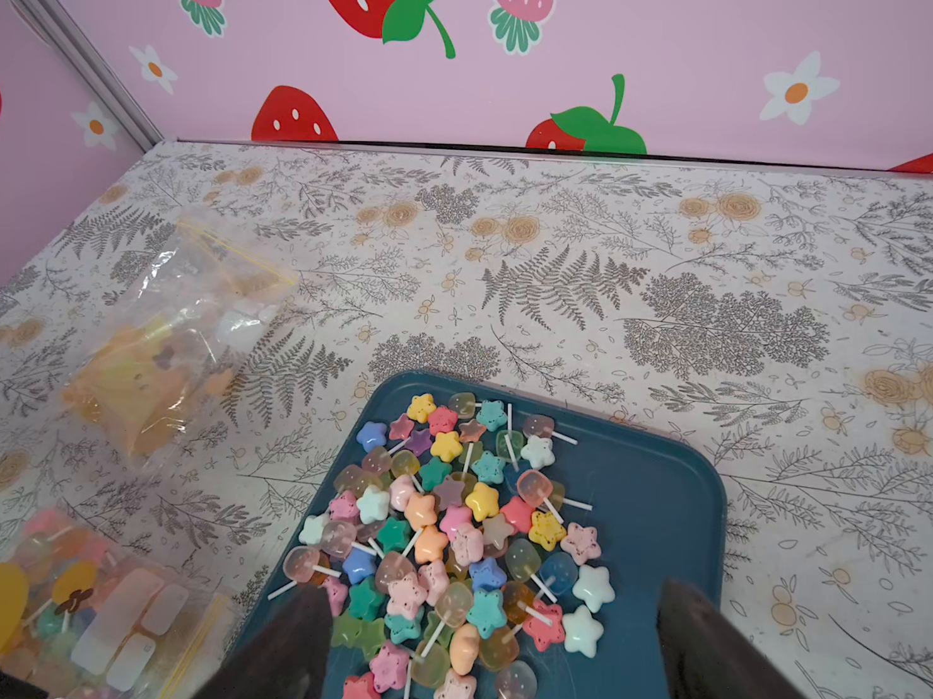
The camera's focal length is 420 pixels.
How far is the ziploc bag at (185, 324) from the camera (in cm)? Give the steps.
Physical size ≈ 25.9 cm
Edge pixels: (109, 440), (248, 231)
Size in pixels = √((248 − 109)² + (440 − 231)²) = 251 px
Distance from the camera = focal length × physical size ÷ size in pixels = 420 × 25.9 ÷ 251 = 43.3 cm
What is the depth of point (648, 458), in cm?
30.3
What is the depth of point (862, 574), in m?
0.252
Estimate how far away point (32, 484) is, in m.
0.373
